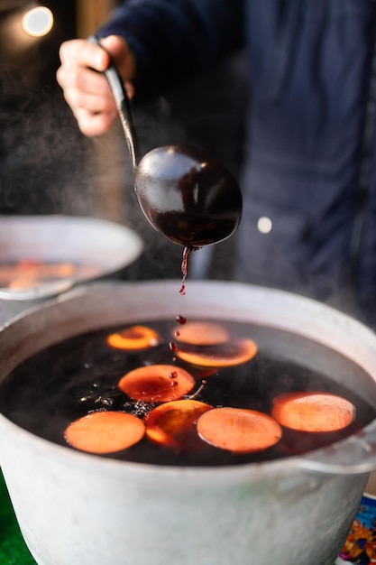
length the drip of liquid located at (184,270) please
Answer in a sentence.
The estimate for the length of the drip of liquid located at (184,270) is 4.4 centimeters.
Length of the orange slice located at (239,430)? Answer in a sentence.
A ruler laid along the orange slice located at (239,430) would read about 7.0 centimeters.
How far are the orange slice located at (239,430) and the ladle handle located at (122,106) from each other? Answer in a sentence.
A string stretched from the orange slice located at (239,430) to the ladle handle located at (122,106) would measure 34.2 centimeters.
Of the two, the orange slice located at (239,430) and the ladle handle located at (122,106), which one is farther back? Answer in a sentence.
In this photo, of the orange slice located at (239,430) and the ladle handle located at (122,106), the more distant one is the ladle handle.
